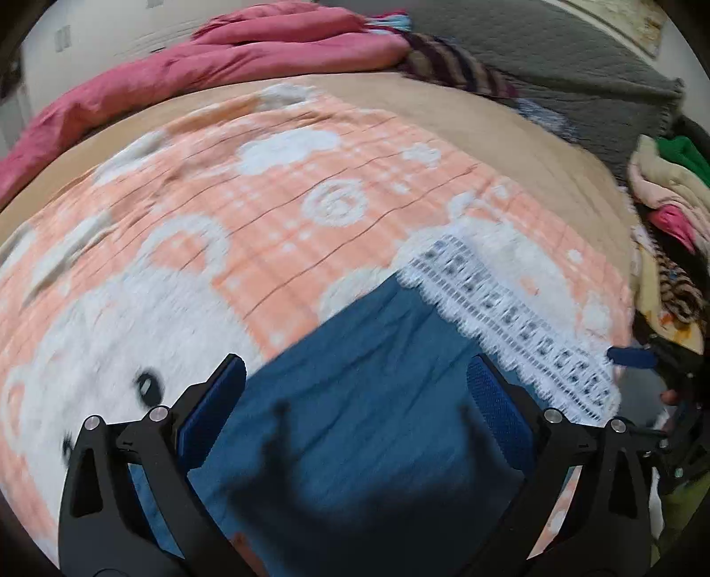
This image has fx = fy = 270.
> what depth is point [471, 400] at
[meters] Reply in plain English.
Maybe 0.148 meters.
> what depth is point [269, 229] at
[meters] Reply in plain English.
Approximately 0.233 meters.
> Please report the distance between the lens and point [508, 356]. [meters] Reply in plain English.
It's 0.163 meters away.
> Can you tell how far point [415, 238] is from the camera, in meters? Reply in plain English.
Roughly 0.243 meters from the viewpoint.
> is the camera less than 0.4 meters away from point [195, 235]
yep
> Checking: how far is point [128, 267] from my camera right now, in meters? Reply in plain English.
Its depth is about 0.190 meters.
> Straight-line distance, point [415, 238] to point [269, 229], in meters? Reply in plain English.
About 0.132 meters, straight-line.
